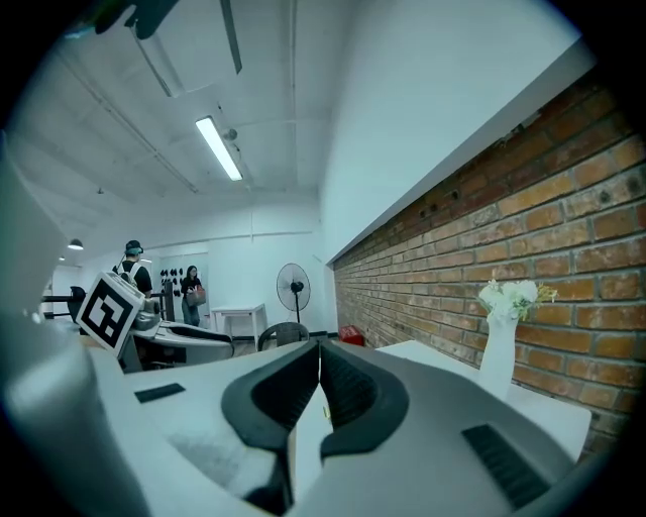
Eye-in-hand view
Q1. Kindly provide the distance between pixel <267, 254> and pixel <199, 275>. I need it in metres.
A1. 1.63

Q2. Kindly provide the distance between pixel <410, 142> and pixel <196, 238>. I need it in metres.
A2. 3.88

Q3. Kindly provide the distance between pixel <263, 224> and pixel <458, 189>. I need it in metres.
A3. 3.03

